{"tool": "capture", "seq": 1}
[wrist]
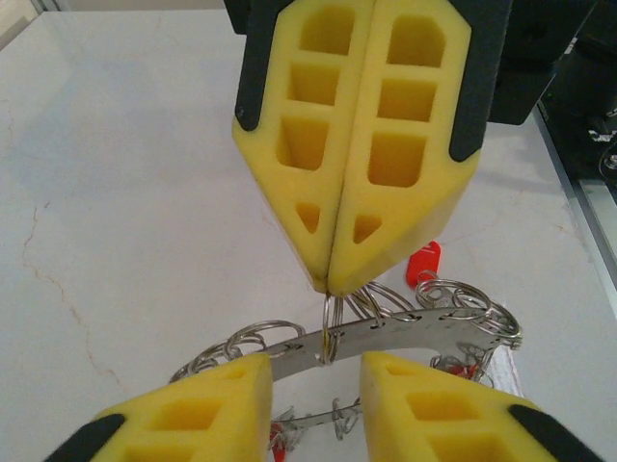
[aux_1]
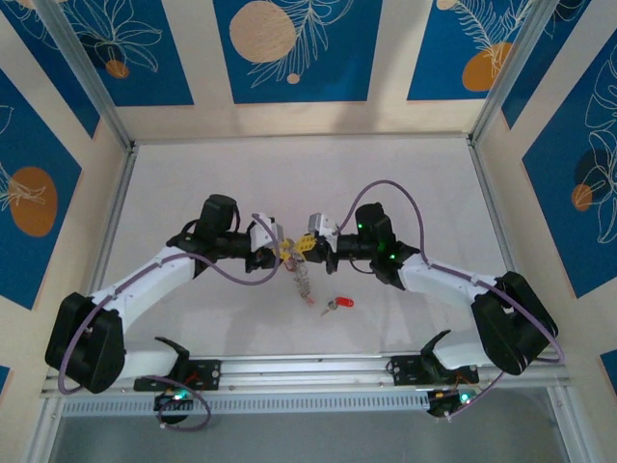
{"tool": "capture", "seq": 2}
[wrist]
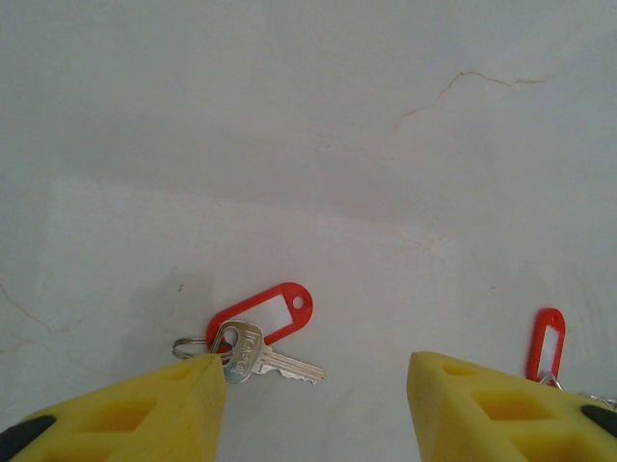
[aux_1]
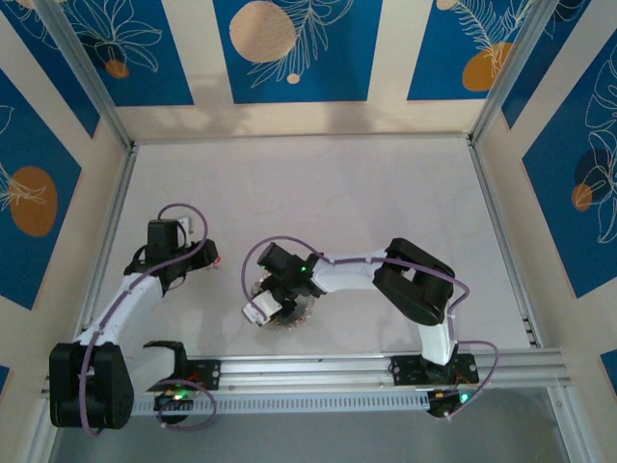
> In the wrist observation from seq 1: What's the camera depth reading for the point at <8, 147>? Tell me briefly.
About 41.4 centimeters from the camera.
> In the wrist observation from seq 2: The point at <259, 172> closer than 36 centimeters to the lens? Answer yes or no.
Yes
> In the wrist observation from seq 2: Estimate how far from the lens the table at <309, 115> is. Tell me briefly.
That's 18.8 centimeters.
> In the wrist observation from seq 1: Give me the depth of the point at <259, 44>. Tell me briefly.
It's 8.1 centimeters away.
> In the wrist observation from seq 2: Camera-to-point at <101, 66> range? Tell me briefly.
16.0 centimeters, roughly.
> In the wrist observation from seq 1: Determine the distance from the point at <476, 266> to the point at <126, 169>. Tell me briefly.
Close to 33.8 centimeters.
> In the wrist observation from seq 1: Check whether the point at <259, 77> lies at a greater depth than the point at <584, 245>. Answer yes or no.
No
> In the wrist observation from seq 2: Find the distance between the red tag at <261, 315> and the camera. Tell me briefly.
Close to 16.5 centimeters.
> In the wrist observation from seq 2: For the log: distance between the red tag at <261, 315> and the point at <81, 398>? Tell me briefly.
Around 9.7 centimeters, point to point.
